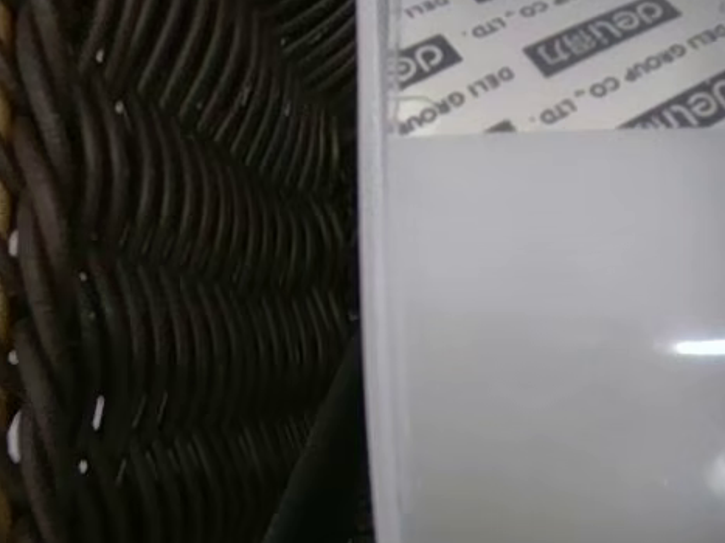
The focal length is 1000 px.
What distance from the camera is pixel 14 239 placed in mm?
130

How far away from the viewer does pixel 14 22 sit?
132mm

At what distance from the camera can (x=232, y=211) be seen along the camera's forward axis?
18.4 cm

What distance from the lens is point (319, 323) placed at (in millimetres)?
217

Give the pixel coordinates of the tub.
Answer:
[609,439]

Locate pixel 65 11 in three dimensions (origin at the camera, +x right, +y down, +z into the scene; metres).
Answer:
(-0.037, -0.033, 0.136)

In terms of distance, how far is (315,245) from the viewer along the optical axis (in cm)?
21.9

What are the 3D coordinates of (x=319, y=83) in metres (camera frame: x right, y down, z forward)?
(-0.008, -0.039, 0.217)

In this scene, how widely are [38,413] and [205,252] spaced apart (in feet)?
0.174

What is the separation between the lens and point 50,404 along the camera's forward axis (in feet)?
0.417

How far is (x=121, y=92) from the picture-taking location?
149 mm

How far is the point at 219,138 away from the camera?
0.180 meters
